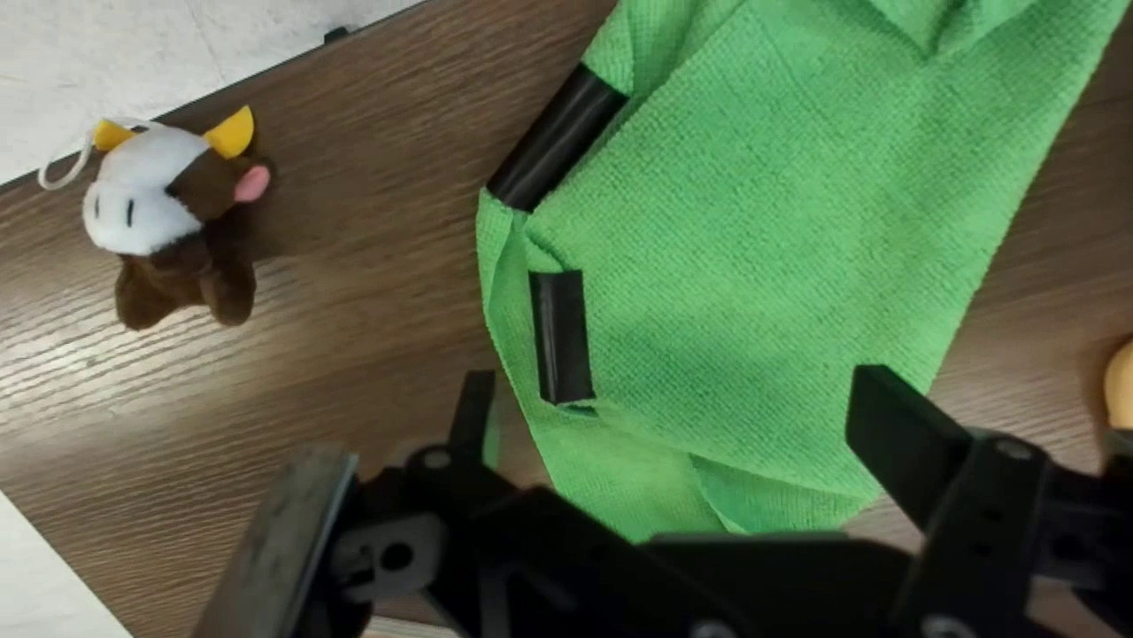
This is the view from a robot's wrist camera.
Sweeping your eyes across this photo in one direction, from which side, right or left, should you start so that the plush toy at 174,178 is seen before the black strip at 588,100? left
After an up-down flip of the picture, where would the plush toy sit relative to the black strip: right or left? left
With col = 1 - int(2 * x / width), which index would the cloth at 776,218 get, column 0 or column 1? column 0
